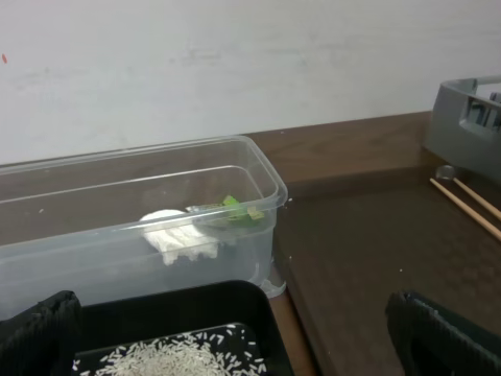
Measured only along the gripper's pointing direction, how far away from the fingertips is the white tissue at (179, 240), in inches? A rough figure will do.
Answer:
Something like 6 inches.
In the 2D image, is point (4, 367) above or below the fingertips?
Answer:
In the 2D image, point (4, 367) is below the fingertips.
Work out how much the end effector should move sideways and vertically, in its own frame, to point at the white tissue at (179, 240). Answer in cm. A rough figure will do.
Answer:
You'd move 4 centimetres to the left and 8 centimetres down.
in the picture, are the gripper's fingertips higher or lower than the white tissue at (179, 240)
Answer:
In the picture, the gripper's fingertips appear lower than the white tissue at (179, 240).
